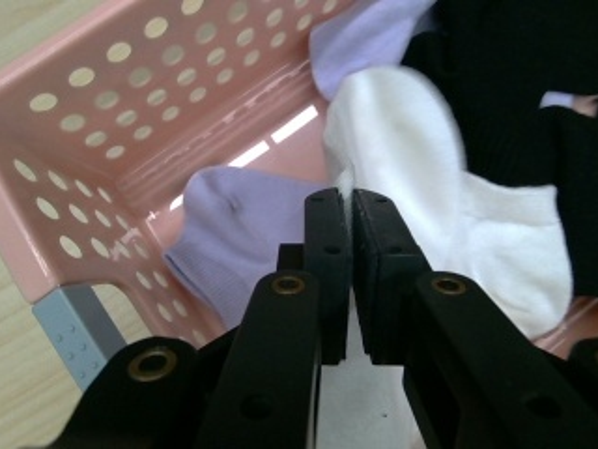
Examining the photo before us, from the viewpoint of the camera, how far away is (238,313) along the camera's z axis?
182mm

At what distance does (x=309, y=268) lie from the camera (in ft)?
0.278

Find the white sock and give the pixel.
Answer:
[445,188]

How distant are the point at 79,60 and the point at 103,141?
0.043m

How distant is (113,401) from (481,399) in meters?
0.049

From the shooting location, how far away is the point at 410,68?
188 mm

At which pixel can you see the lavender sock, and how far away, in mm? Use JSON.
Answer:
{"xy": [230, 232], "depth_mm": 187}

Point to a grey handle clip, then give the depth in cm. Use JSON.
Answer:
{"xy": [75, 324], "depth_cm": 11.3}

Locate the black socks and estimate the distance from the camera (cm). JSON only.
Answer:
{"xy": [595, 169], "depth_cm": 16.9}

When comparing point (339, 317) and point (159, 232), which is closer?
point (339, 317)

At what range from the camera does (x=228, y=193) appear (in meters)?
0.191

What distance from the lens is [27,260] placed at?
11.6cm

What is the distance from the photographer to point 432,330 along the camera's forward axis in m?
0.068

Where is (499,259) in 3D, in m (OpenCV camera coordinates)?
(0.081, 0.014, 0.159)

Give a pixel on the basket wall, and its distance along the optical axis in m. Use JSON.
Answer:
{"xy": [62, 120], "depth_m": 0.149}

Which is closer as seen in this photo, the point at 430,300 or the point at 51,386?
the point at 430,300

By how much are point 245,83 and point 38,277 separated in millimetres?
126

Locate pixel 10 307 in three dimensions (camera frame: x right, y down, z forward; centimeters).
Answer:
(-13.9, 4.0, 20.0)

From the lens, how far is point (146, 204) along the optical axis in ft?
0.654

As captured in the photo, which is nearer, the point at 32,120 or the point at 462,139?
the point at 32,120

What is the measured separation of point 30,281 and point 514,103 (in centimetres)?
19.3

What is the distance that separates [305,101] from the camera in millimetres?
203
